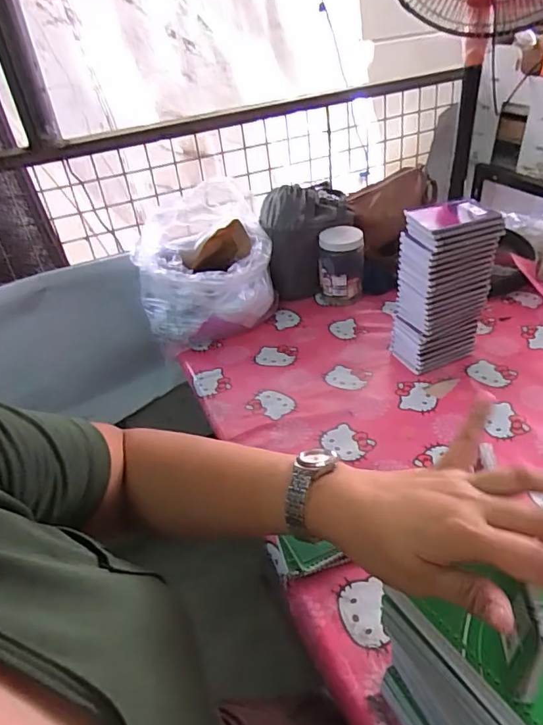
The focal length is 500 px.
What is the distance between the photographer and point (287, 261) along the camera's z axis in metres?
1.107

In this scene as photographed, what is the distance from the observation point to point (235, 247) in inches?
45.18

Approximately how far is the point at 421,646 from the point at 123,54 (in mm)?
1624

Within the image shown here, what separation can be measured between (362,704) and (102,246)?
94.7cm

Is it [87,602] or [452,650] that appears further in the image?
[452,650]

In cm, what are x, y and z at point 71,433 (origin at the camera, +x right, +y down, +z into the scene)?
(-14.8, 5.2, 37.4)

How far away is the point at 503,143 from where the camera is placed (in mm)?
1321

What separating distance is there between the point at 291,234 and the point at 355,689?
82.9 cm

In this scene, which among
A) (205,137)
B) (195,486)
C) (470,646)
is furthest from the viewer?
(205,137)

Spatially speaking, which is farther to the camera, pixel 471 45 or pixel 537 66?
pixel 537 66

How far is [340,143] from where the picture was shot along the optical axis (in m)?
1.227

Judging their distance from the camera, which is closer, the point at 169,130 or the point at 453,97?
the point at 169,130

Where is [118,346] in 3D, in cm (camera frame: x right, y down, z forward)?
(-35.5, -3.8, 116.7)

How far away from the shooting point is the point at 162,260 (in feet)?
3.495

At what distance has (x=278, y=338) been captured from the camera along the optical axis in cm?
106.6

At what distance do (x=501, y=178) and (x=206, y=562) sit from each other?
1.315 metres

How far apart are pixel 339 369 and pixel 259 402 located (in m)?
0.170

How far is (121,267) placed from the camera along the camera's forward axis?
3.490ft

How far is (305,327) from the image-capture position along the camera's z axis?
42.54 inches

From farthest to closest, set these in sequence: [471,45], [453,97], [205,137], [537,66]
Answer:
[205,137] > [453,97] > [537,66] > [471,45]

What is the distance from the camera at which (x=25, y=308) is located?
1.083m

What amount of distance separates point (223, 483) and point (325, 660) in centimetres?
31.8

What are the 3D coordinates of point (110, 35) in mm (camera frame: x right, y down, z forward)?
(-461, -933, 1428)
